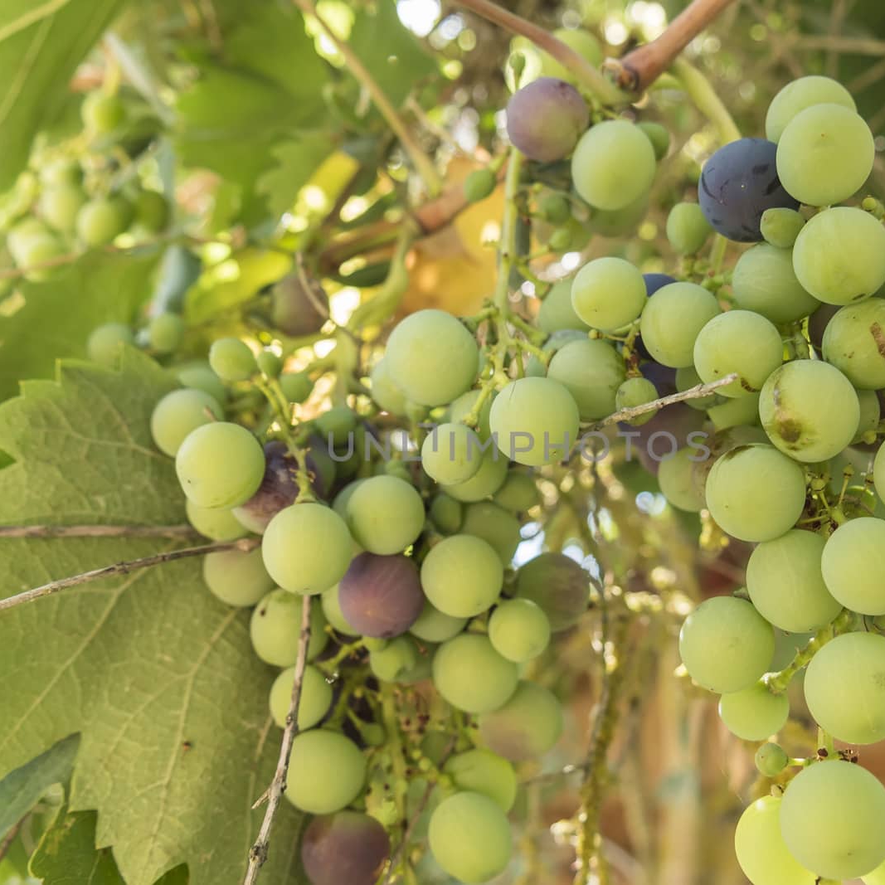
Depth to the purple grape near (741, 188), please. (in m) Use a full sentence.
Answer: Seen from the camera, the purple grape near (741, 188) lies at a depth of 0.180 metres.
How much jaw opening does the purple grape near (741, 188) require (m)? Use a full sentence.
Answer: The purple grape near (741, 188) measures 0.015 metres across.
